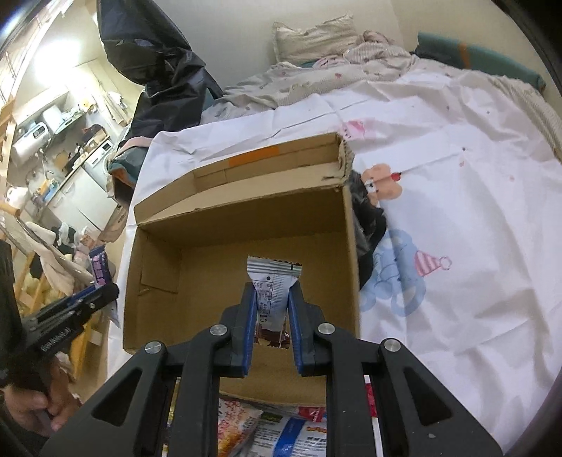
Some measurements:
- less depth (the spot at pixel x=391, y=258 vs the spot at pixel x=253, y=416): spot at pixel x=253, y=416
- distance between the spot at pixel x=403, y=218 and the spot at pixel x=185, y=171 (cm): 52.4
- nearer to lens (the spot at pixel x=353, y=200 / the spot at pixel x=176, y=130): spot at pixel x=353, y=200
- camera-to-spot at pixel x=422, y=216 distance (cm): 25.6
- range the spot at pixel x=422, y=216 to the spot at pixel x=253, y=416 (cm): 32.5
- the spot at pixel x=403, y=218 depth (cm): 27.3
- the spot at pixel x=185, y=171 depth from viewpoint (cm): 54.0
